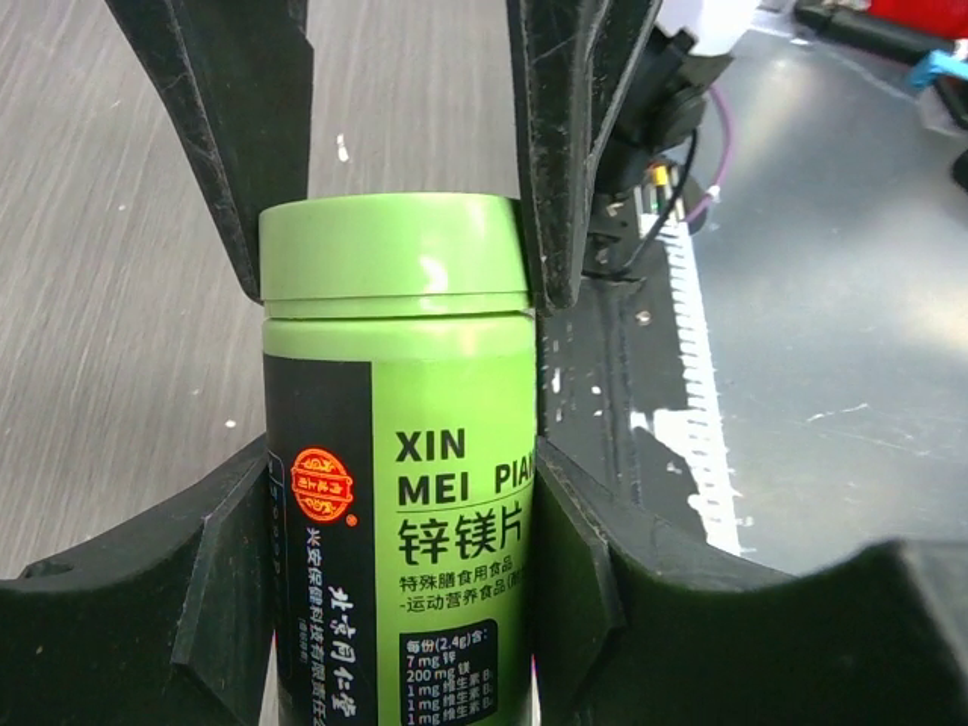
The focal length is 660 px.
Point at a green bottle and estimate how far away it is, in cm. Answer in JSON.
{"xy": [400, 328], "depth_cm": 9.6}
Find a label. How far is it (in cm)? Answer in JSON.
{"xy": [404, 434], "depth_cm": 9.7}
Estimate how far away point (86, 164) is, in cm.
44.9
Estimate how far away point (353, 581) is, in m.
0.072
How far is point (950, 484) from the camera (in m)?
0.466
